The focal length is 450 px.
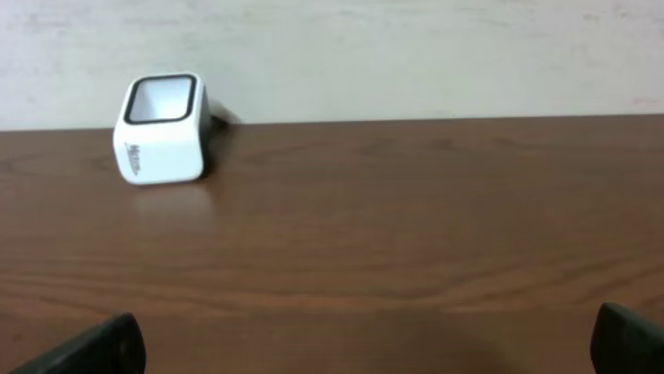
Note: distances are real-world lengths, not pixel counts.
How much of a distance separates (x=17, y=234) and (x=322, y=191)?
0.925 feet

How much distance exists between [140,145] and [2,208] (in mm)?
152

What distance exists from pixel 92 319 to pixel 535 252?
1.100 ft

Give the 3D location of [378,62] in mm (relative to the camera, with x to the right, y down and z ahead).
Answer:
(58, -153, 547)

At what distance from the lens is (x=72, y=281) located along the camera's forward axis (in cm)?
36.1

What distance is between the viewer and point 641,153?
0.469 meters

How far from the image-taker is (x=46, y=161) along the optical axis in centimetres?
54.6

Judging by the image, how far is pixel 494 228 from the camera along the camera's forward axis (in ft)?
1.238

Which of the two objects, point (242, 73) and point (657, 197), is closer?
point (657, 197)

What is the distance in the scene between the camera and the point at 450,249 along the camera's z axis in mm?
359

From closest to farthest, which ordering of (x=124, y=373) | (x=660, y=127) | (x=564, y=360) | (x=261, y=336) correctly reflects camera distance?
(x=124, y=373) → (x=564, y=360) → (x=261, y=336) → (x=660, y=127)

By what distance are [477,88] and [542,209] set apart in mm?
215

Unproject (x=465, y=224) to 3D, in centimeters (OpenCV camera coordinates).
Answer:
(11.7, 3.3, 38.4)

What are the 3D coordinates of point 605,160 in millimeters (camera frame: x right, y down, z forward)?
(296, -29, 463)

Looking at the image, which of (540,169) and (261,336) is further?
(540,169)

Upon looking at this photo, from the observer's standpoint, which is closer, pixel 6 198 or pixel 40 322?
pixel 40 322

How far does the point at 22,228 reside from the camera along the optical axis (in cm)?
42.8

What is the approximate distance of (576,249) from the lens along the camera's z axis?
346 millimetres

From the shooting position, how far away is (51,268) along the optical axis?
376mm

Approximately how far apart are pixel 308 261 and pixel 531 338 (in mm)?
172

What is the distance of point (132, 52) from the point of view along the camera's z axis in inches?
22.25

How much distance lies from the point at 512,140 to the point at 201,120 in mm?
355

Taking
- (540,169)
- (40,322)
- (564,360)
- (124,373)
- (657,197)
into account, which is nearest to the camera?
(124,373)
